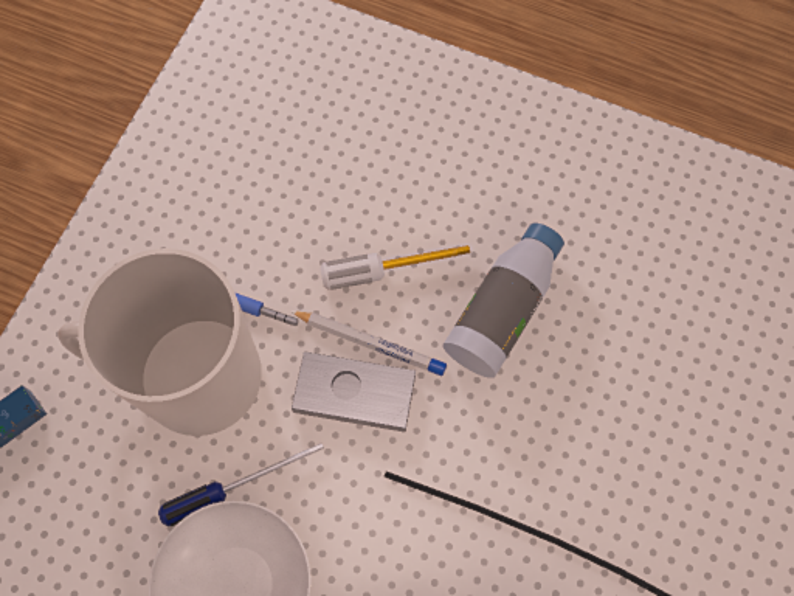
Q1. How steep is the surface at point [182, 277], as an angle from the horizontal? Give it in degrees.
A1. 88 degrees

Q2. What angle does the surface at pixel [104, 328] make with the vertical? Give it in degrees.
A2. 2 degrees

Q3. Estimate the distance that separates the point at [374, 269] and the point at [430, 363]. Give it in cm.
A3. 8.2 cm

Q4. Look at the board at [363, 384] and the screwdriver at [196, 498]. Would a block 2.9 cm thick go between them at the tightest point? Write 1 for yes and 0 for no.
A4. 0

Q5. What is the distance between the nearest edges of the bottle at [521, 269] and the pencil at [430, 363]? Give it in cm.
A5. 0.6 cm

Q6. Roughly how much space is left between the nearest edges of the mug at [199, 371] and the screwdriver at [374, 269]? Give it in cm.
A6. 6.6 cm

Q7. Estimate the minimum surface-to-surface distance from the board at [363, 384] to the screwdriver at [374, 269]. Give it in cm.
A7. 5.1 cm

